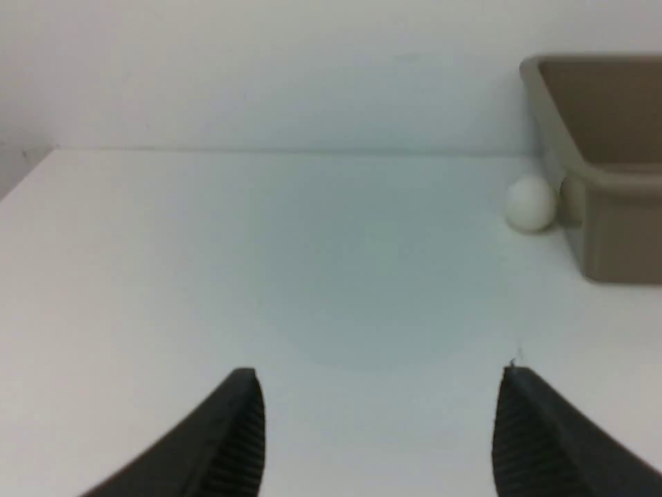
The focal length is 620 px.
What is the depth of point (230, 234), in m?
0.478
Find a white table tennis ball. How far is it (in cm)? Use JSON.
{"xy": [532, 201], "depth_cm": 46.3}
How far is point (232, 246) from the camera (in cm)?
46.6
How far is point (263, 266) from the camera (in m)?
0.445
